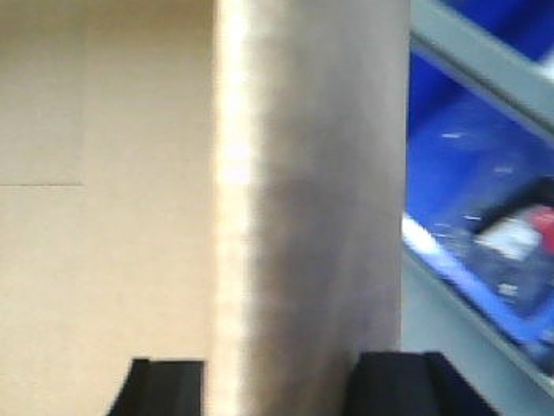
What's the camera's distance to pixel (35, 249), in centimeters? around 33.5 cm
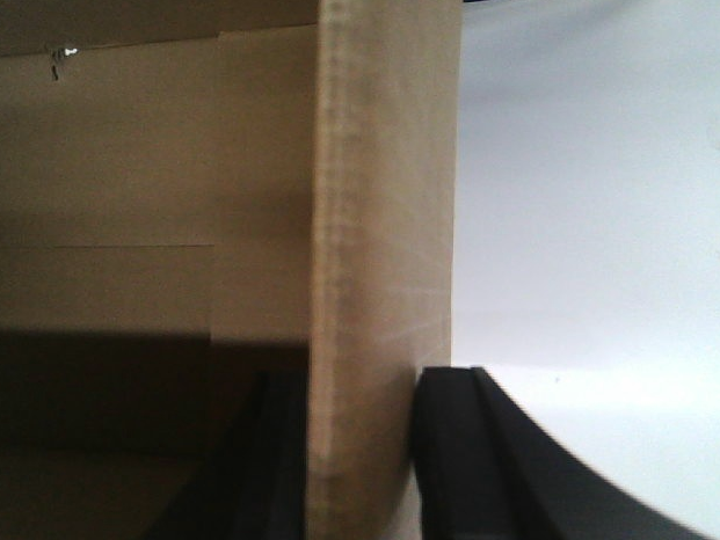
What's the camera's distance to pixel (86, 376), in centimeters? around 37.7 cm
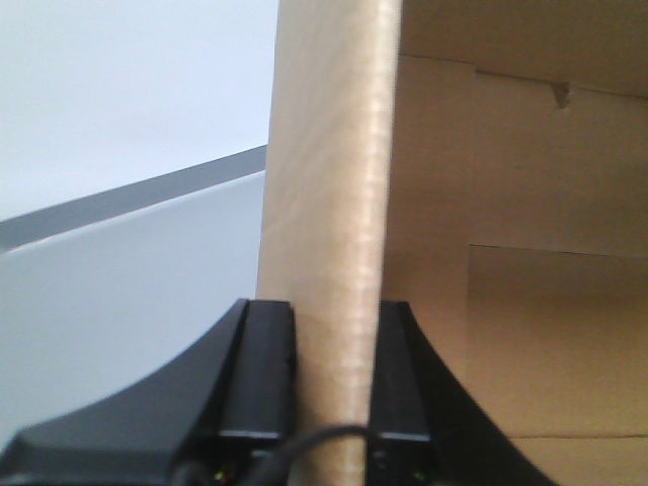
What's the camera's distance to pixel (357, 35), in centimeters? around 8.5 cm
